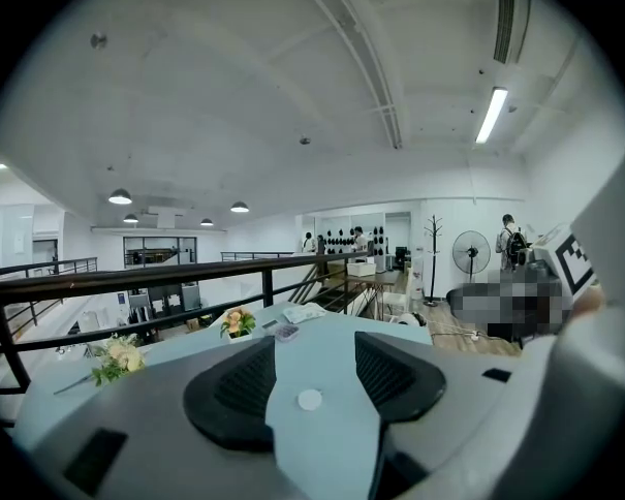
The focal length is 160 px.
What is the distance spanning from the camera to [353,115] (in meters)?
2.274

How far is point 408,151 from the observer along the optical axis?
279.7 cm

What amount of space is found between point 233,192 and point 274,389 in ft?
18.367

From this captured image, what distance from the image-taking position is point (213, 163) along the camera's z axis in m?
3.325

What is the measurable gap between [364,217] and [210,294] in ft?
21.132

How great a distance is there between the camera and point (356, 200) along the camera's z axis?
344.8cm

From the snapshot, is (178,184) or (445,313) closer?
(445,313)

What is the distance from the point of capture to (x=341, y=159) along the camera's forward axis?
3592 mm

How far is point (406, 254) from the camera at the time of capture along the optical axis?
4.551 meters

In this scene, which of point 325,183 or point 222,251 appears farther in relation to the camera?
point 222,251

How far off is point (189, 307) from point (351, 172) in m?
7.212

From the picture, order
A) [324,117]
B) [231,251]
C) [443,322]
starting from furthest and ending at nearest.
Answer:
[231,251], [324,117], [443,322]

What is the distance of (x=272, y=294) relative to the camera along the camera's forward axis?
3.255 feet

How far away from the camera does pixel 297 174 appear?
4.199 m

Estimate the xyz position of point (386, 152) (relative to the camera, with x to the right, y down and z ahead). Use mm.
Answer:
(1675, -2230, 3042)

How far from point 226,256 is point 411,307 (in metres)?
6.360

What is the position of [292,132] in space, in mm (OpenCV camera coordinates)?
(-400, -2413, 2786)

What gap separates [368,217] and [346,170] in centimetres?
206.9

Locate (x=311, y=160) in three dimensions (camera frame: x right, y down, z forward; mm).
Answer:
(-28, -2404, 3889)

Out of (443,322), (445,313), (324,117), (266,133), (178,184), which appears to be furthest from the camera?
(178,184)

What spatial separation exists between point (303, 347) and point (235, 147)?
4.029 m

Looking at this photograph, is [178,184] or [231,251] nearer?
[178,184]

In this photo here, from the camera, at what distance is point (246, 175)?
4177 mm
